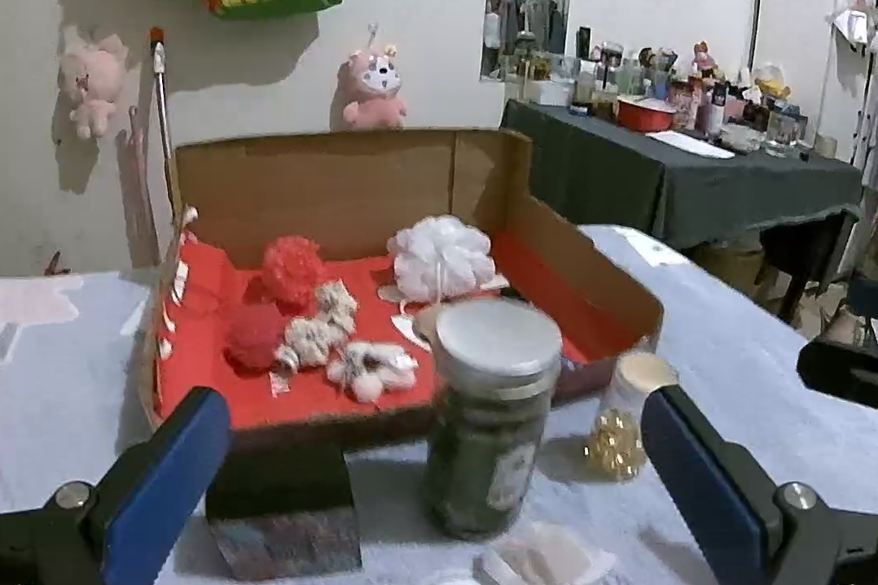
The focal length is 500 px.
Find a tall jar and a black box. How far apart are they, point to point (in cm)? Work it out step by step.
Tall jar: at (490, 415), depth ≈ 20.3 cm
Black box: at (278, 505), depth ≈ 18.8 cm
Offset in the image plane ≈ 10.0 cm
Depth offset = 20.3 - 18.8 = 1.5 cm
Total distance = sqrt(offset in the image plane^2 + depth offset^2) = sqrt(10.0^2 + 1.5^2) = 10.1 cm
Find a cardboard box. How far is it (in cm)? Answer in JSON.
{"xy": [351, 179], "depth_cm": 49.4}
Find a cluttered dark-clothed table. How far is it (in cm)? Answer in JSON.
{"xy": [678, 170], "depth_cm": 92.4}
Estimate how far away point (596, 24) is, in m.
1.472
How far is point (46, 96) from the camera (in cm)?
99.2
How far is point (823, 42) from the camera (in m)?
1.378
